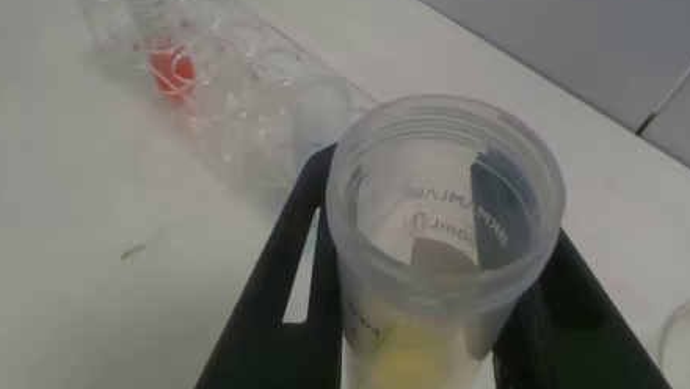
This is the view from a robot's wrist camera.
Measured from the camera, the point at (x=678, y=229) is 355 millimeters away.
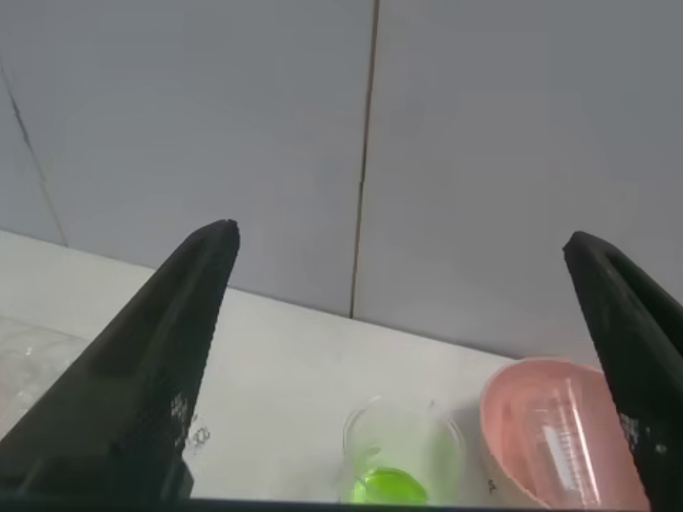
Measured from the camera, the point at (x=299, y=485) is 379 millimeters away.
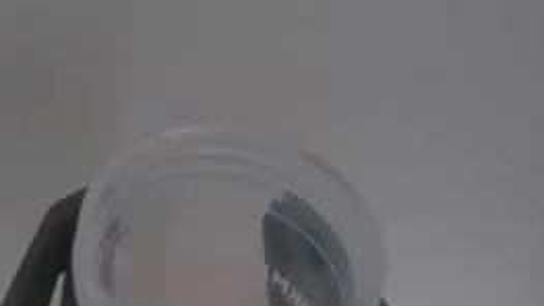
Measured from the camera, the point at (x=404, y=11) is 187 millimeters away.
